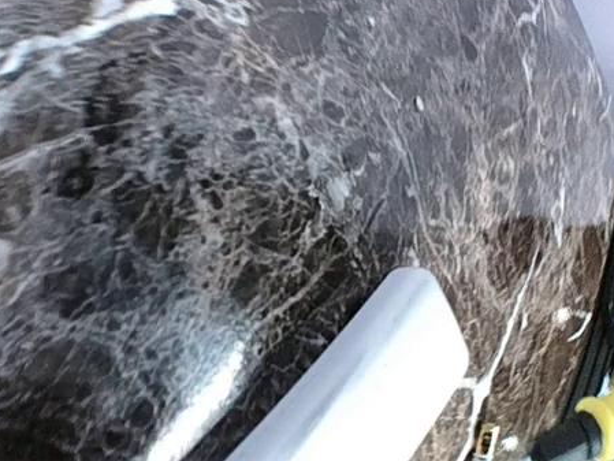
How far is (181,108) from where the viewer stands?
0.414 ft

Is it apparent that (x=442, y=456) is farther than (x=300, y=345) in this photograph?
Yes

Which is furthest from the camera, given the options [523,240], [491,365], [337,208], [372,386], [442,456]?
[523,240]

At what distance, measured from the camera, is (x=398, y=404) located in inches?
5.74

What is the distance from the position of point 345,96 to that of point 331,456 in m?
0.12

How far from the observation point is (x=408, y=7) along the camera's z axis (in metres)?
0.20

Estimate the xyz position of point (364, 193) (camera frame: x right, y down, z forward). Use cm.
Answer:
(2.1, -1.3, 16.9)

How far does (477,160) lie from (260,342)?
5.85 inches

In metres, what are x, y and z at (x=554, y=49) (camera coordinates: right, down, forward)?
(0.204, -0.146, 0.329)

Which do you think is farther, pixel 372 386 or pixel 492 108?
pixel 492 108

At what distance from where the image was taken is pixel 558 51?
335 millimetres

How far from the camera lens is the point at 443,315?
163mm

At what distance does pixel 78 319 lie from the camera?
104mm

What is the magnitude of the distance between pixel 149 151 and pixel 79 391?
66 mm

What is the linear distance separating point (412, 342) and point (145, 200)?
96mm

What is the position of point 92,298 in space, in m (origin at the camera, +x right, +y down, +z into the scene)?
(-0.053, 0.017, 0.107)

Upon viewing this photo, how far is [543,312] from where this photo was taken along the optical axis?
266 millimetres

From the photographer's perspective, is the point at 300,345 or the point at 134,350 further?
the point at 300,345

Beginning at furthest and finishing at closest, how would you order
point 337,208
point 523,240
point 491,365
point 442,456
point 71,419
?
point 523,240 > point 491,365 > point 442,456 > point 337,208 > point 71,419

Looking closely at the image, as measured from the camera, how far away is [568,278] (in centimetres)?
29.8

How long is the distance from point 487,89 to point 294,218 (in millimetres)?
156

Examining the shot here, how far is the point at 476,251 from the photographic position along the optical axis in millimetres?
216

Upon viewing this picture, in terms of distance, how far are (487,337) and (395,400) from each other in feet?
0.32
